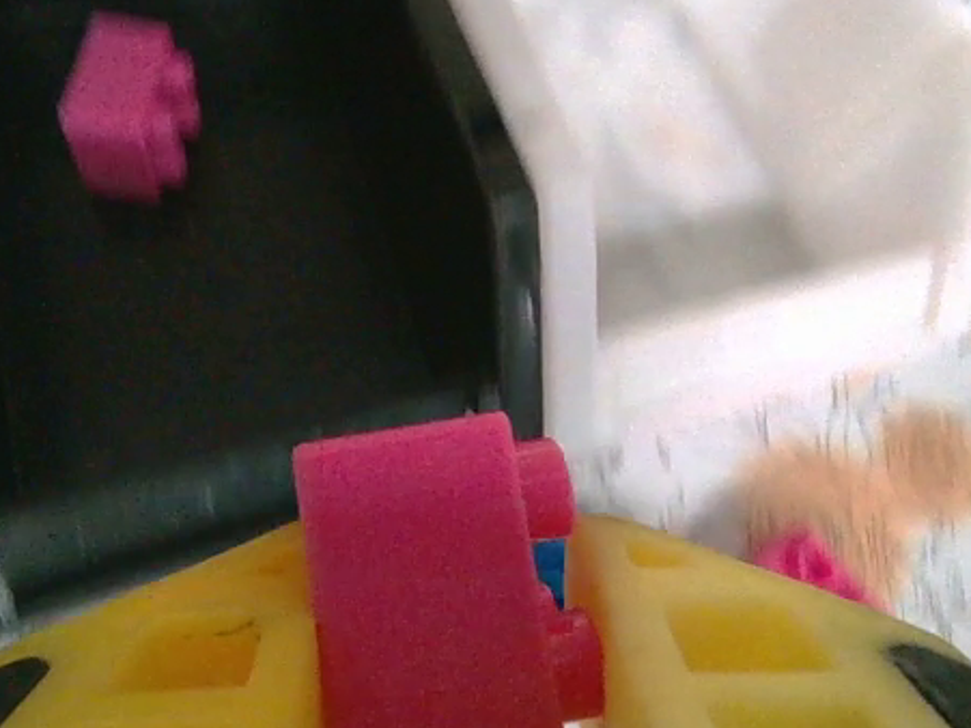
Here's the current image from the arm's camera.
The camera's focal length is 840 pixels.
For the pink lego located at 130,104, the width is 4 cm.
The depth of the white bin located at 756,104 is 26 cm.
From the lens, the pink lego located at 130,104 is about 20 cm away.
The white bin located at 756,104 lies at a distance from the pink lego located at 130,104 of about 18 cm.
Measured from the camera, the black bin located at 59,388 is 20 cm away.
